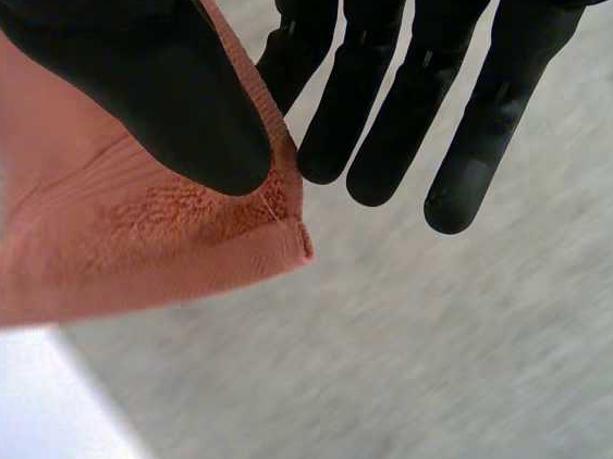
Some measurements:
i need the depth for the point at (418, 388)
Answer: Estimated at 607 millimetres.
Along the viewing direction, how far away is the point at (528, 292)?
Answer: Its depth is about 604 millimetres.
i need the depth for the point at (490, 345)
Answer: The point at (490, 345) sits about 607 millimetres away.
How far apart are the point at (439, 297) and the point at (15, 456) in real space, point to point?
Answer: About 512 millimetres.
